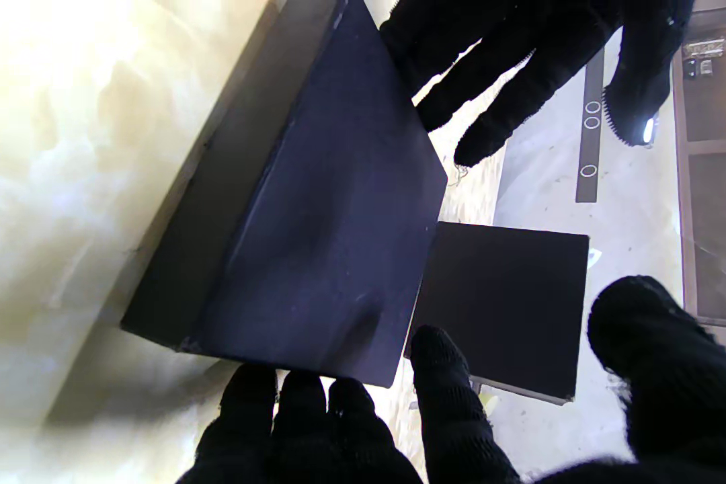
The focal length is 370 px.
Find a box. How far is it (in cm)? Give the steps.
Location: (505, 303)
Edge pixels: (490, 385), (505, 227)
Apparent size = √((505 − 490)² + (385 − 227)²) = 159 px
Actual size ≈ 14.8 cm
Distance from the camera = focal length × actual size / apparent size = 370 × 14.8 / 159 = 34.4 cm
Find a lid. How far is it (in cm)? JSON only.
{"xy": [323, 222], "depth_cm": 11.8}
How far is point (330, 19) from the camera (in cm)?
11.2
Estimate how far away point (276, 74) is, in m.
0.110
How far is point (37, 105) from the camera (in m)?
0.089
